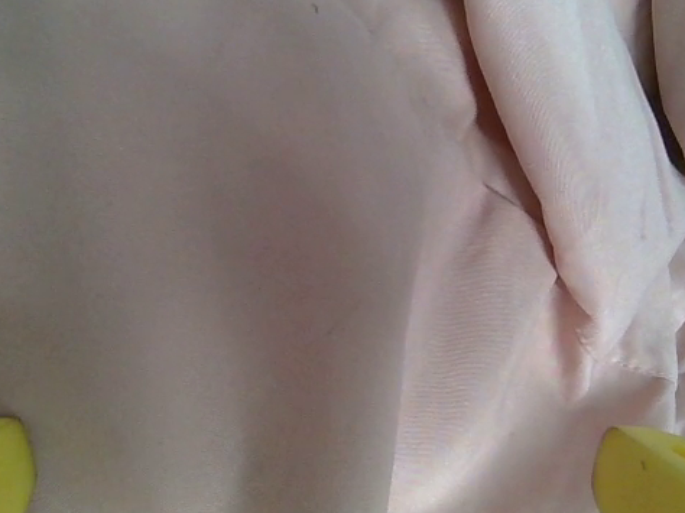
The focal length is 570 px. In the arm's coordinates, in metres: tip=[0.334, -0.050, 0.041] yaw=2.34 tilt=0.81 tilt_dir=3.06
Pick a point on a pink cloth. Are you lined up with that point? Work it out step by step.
Pink cloth: pixel (217, 256)
Where the gripper would land, going straight down: (220, 414)
Gap right in the picture ≈ -0.001 m
Gap up in the picture ≈ 0.033 m
Picture right, in the arm's axes = (cos(yaw), sin(yaw)) = (cos(2.34), sin(2.34)) = (-0.696, 0.718)
Picture up, in the arm's axes = (-sin(yaw), cos(yaw)) = (-0.718, -0.696)
Move = gap right × picture right + gap up × picture up = -0.001 × (-0.696, 0.718) + 0.033 × (-0.718, -0.696) = (-0.023, -0.024) m
New position = tip + move = (0.334, -0.050) + (-0.023, -0.024) = (0.311, -0.074) m
Length of the move = √((-0.023)² + (-0.024)²) = 0.033 m
Lined up (within 0.02 m)? 0.033 ≥ 0.02, so no
